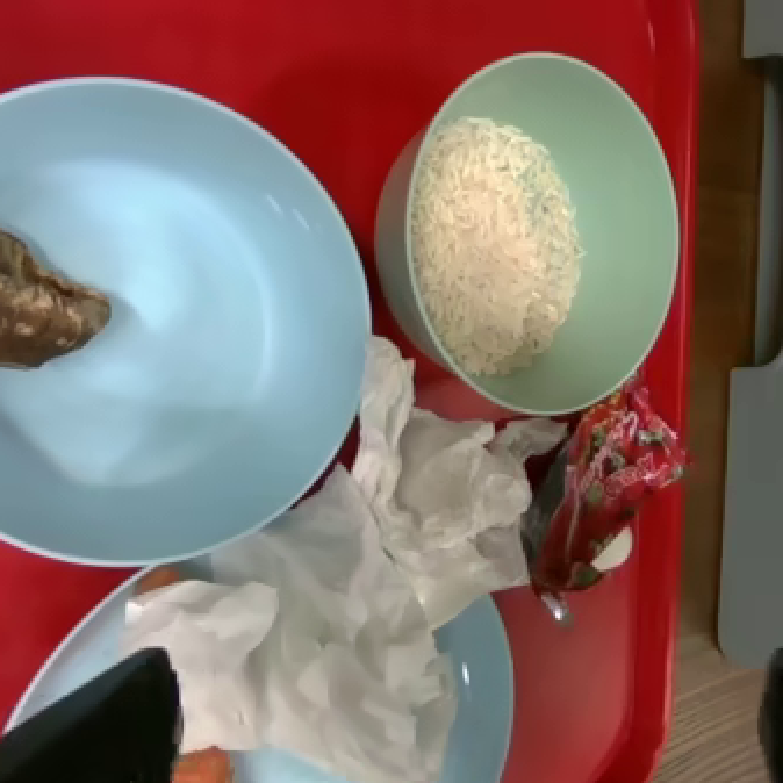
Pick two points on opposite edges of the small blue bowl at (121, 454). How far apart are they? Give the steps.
Actual span: about 11.8 cm
Edge pixels: (108, 80), (108, 563)
Span in the image = 563 - 80 = 483 px
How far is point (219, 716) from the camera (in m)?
0.219
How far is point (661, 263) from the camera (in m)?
0.293
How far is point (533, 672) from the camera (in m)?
0.341
